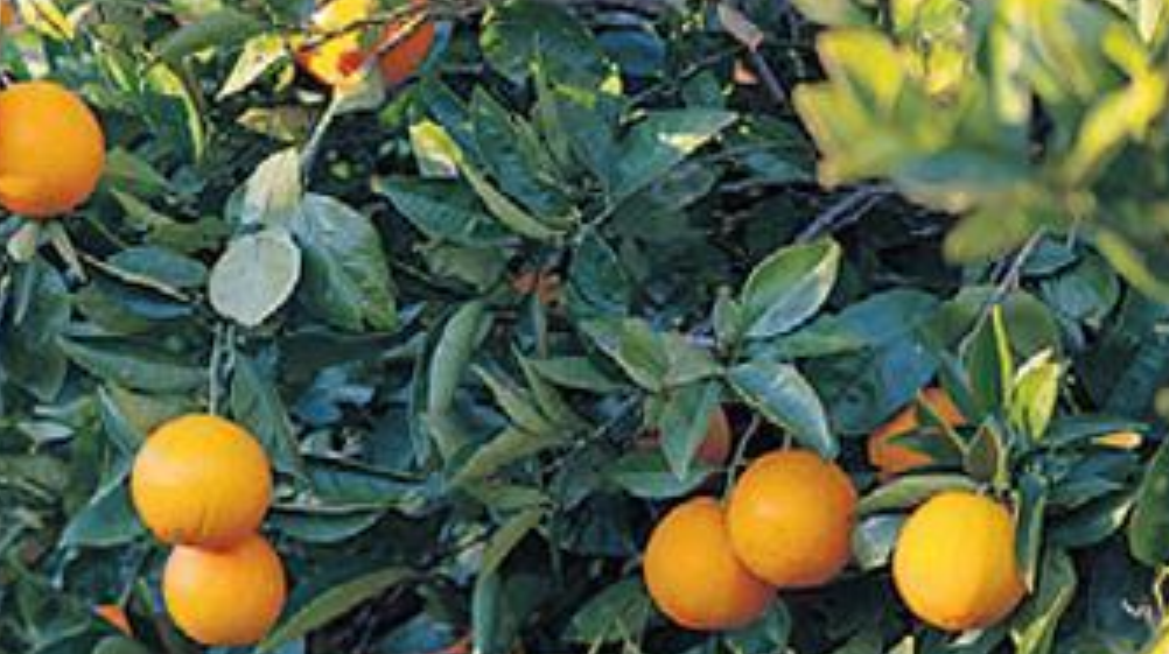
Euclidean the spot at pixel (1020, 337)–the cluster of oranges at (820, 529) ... 0.13 metres
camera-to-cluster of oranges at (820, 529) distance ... 1.62 metres
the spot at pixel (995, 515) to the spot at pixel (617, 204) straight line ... 0.23 metres
